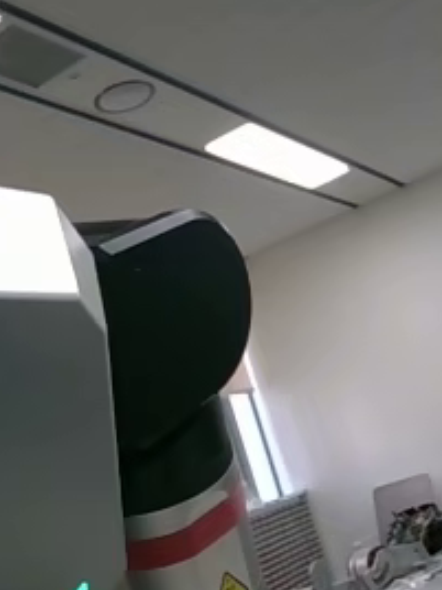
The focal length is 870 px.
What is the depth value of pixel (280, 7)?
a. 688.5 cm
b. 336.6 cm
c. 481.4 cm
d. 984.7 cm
b.
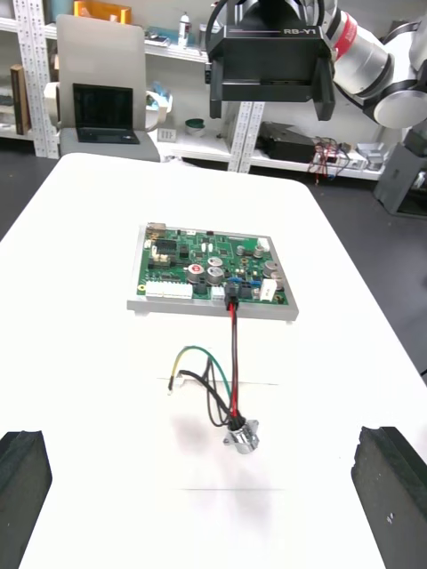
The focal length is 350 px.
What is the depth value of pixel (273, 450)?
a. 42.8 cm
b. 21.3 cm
a.
